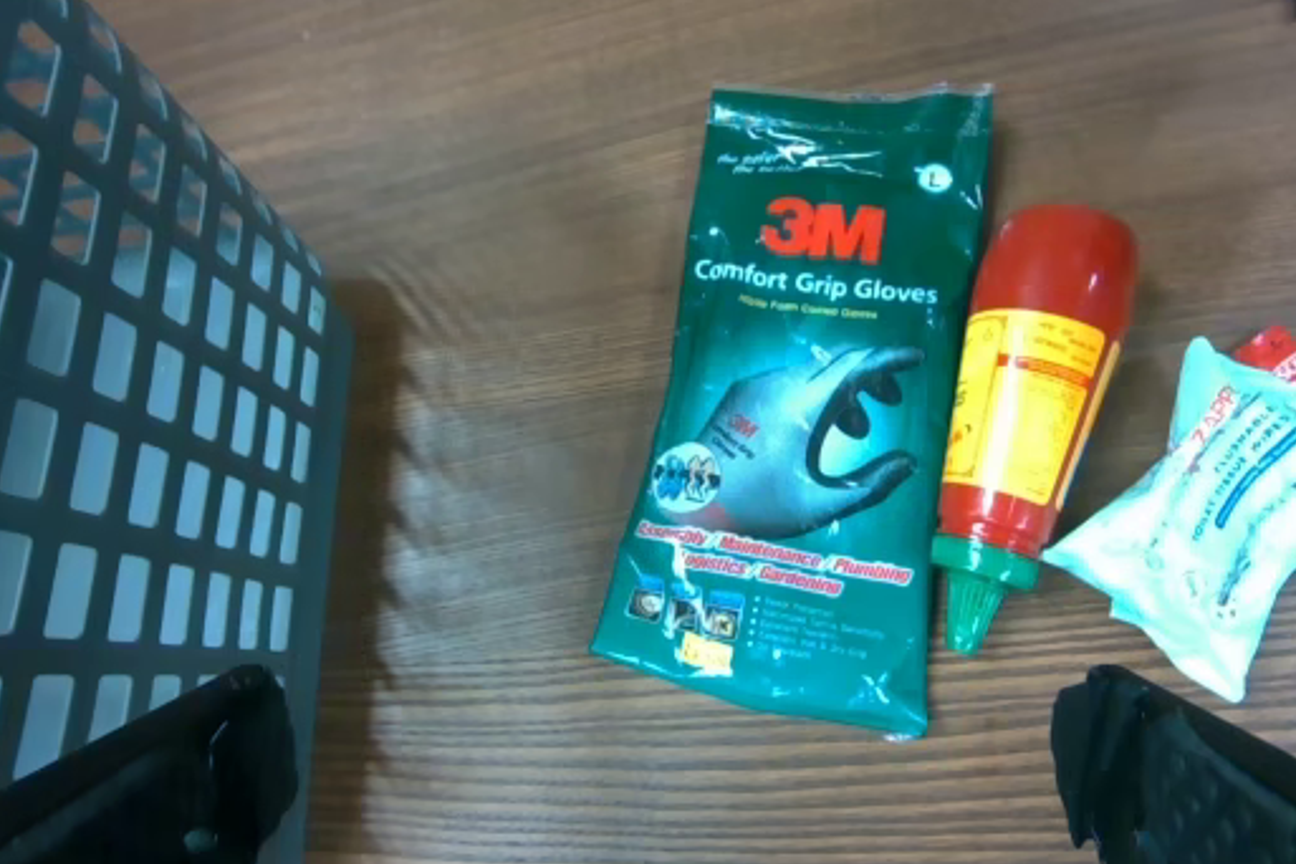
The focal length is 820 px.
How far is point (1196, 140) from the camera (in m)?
0.387
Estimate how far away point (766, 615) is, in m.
0.337
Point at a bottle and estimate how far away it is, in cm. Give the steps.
Position in the image: (1052, 299)
Opposite edges: (947, 615), (1083, 208)
Apparent size = sqrt((1083 - 947)**2 + (615 - 208)**2) = 429 px
Physical size ~ 16.9 cm
Distance = focal length * physical size / apparent size = 820 * 16.9 / 429 = 32.3 cm
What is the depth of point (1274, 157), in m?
0.377
